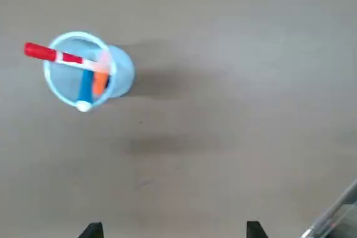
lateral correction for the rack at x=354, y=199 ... right
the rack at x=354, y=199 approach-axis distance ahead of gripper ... 0.240 meters
